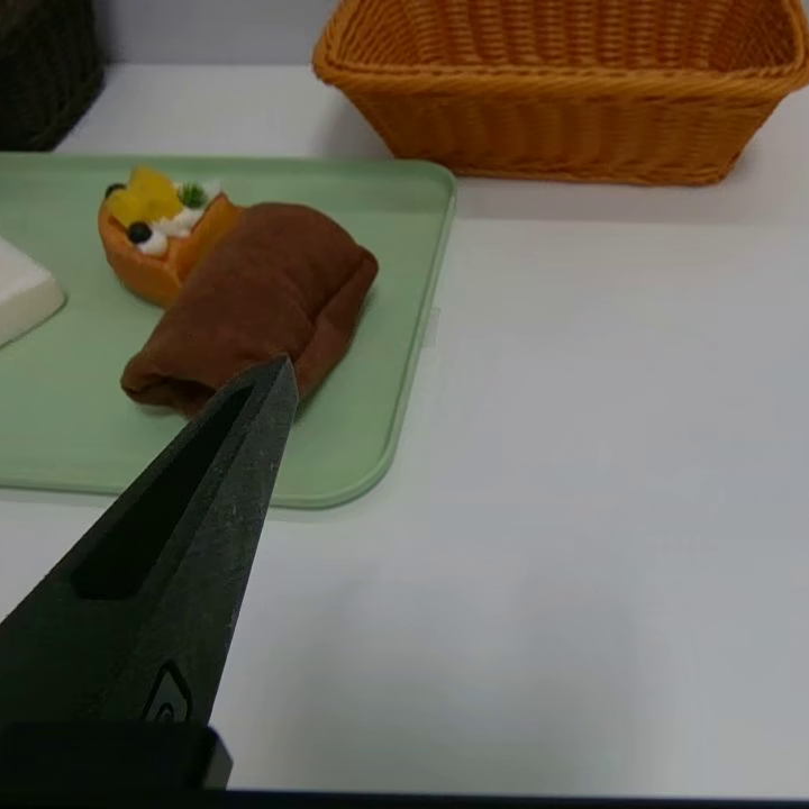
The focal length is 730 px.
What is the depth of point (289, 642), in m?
0.29
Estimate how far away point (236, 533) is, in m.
0.09
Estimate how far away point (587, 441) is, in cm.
34.4
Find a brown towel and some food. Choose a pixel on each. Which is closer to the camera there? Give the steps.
Brown towel: pixel (274, 290), depth ~ 33.5 cm
Food: pixel (165, 220), depth ~ 39.3 cm
Depths: 33.5 < 39.3
Answer: brown towel
